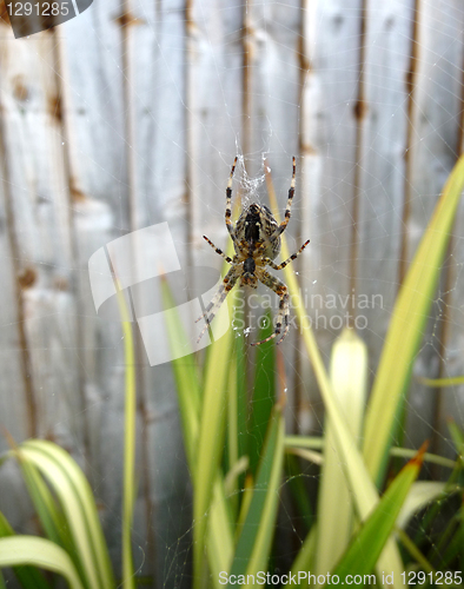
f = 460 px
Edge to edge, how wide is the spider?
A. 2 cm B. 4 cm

A. 2 cm

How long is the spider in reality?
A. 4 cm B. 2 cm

A. 4 cm

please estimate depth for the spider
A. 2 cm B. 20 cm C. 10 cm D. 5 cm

C. 10 cm

